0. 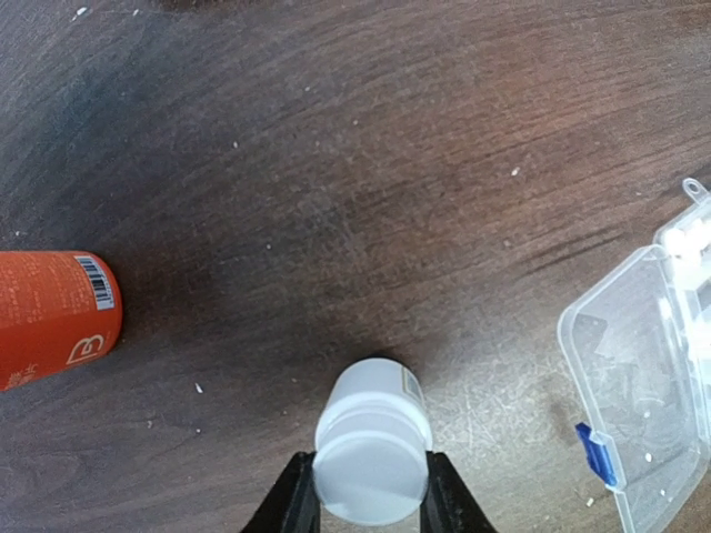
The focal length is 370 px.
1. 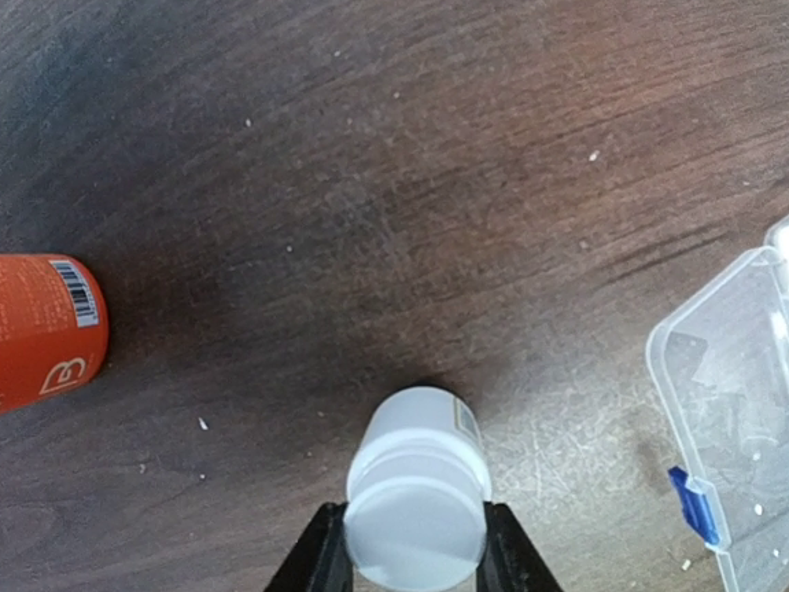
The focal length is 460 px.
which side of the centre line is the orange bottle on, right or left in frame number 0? left
